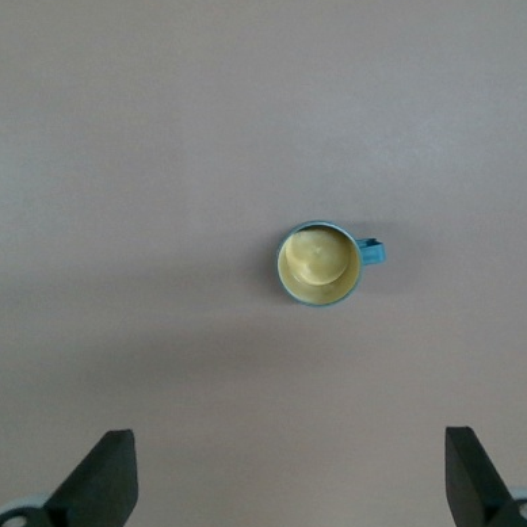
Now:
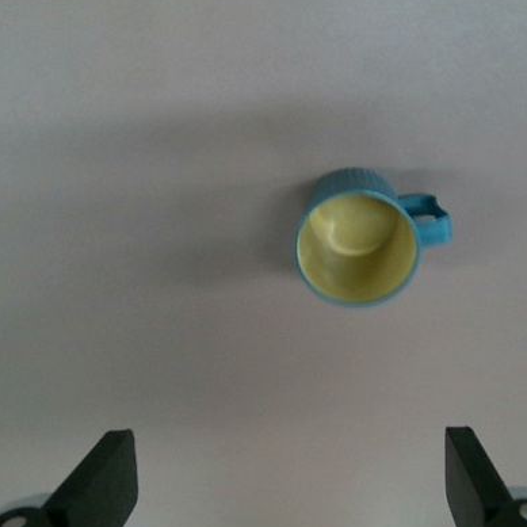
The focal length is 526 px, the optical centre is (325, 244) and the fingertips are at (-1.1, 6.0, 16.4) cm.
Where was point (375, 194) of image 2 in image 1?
[332, 225]
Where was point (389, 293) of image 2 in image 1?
[342, 297]
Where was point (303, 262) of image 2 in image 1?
[281, 272]
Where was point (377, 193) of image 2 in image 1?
[332, 224]
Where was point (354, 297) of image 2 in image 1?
[317, 299]
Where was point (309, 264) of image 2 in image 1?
[285, 278]
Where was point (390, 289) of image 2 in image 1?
[343, 294]
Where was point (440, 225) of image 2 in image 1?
[376, 249]
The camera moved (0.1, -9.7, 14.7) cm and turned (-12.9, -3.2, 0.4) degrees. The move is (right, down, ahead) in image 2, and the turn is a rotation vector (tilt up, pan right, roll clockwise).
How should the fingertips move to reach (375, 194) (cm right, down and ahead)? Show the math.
In image 1: (332, 225)
Lens distortion: small
Without the rotation = (332, 225) rotated by (12.9, 3.2, -0.4) degrees = (362, 103)
Shift in y = 103 - 194 = -91 px
Pixels from centre = 103 - 244 = -141 px
Depth = (focal length * move down - pixels from centre * move ahead) / shift = (526 * (-9.7) - (-141) * 14.7) / (-91) = (-5102.2 - (-2072.7)) / (-91) = -3029.5 / (-91) = 33.3 cm
Right of the camera = (x - centre x) * depth / focal length = (375 - 325) * 33.3 / 526 = 3.2 cm
Down from the camera = (y - centre y) * depth / focal length = (194 - 244) * 33.3 / 526 = -3.2 cm
From the fingertips = (right, down, depth) - fingertips = (3.2, -3.2, 33.3) - (-1.1, 6.0, 16.4) = (4.3, -9.2, 16.9) cm
Would closing now pinch that exact spot? no
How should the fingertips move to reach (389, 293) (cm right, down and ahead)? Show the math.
In image 1: (342, 297)
Lens distortion: small
Without the rotation = (342, 297) rotated by (12.9, 3.2, -0.4) degrees = (372, 178)
Shift in y = 178 - 293 = -115 px
Pixels from centre = 178 - 244 = -66 px
Depth = (focal length * move down - pixels from centre * move ahead) / shift = (526 * (-9.7) - (-66) * 14.7) / (-115) = (-5102.2 - (-970.2)) / (-115) = -4132 / (-115) = 35.9 cm
Right of the camera = (x - centre x) * depth / focal length = (389 - 325) * 35.9 / 526 = 4.4 cm
Down from the camera = (y - centre y) * depth / focal length = (293 - 244) * 35.9 / 526 = 3.3 cm
From the fingertips = (right, down, depth) - fingertips = (4.4, 3.3, 35.9) - (-1.1, 6.0, 16.4) = (5.5, -2.7, 19.5) cm
Would closing now pinch that exact spot? no
